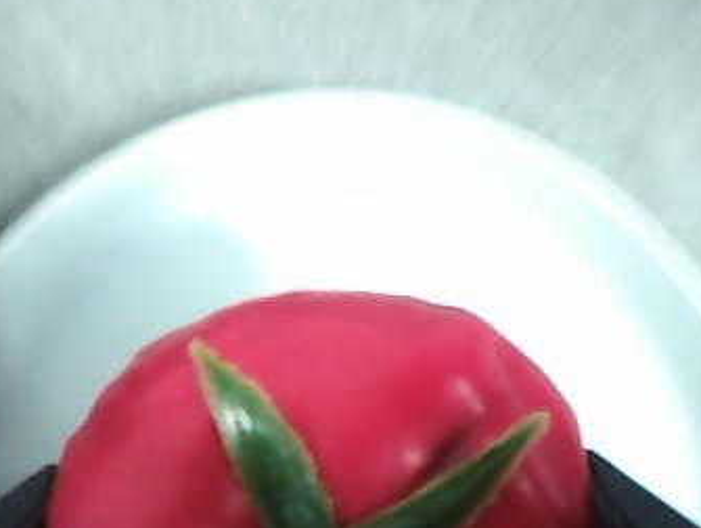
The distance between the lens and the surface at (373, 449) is 10.7cm.
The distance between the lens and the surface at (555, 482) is 11.1cm.
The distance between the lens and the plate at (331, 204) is 21.7cm.
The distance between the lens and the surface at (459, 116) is 21.7cm.
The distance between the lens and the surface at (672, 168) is 25.0cm.
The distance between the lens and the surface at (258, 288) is 20.9cm.
